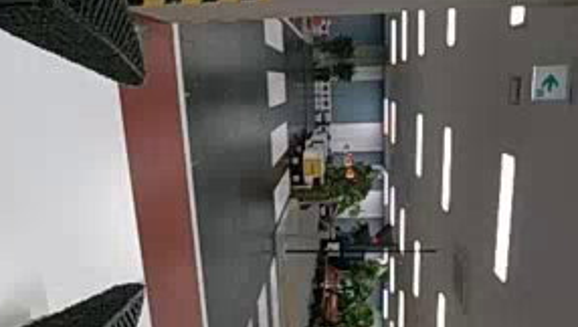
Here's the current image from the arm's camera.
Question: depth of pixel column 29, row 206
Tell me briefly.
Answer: 0.5 meters, roughly.

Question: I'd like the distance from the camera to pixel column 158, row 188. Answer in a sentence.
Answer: The camera is 2.8 meters from pixel column 158, row 188.

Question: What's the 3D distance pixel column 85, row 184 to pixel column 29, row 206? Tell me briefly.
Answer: Close to 0.1 meters.

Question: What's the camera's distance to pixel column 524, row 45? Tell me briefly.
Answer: Roughly 3.7 meters from the viewpoint.

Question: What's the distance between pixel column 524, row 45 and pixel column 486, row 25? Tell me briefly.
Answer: Somewhere around 1.1 meters.

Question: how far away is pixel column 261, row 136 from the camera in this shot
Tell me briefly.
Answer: Somewhere near 6.1 meters.

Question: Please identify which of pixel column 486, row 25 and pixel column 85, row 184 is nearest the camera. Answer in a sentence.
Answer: I'd say pixel column 85, row 184.

